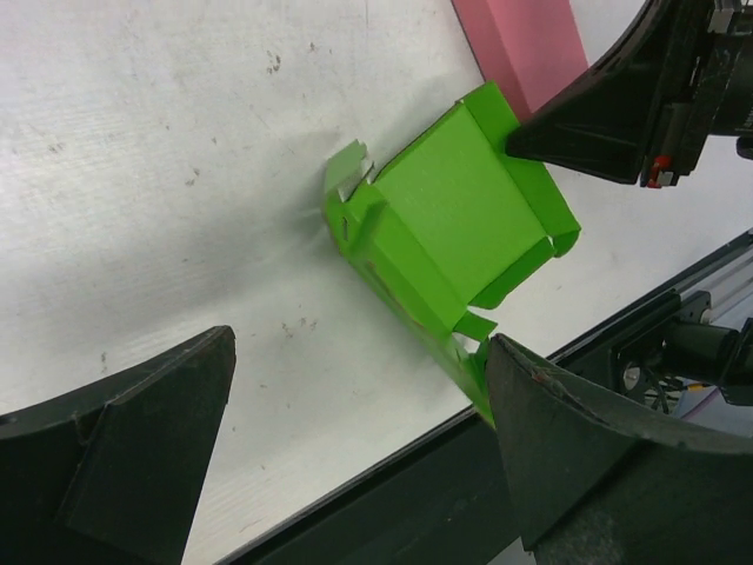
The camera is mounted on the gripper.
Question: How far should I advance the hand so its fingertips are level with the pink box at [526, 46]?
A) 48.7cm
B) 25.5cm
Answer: B

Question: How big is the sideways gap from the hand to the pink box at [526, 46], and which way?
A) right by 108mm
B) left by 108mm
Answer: A

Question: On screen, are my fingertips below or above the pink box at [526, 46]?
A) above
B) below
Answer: B

